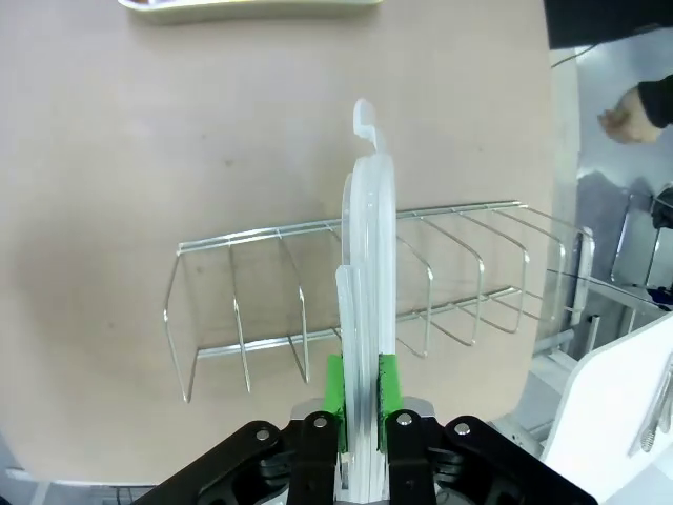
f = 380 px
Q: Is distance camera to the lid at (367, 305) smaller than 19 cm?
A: yes
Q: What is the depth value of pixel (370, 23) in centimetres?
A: 24.6
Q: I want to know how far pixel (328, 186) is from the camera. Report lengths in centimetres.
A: 27.4
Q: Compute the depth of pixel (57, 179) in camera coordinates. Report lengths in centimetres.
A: 24.1
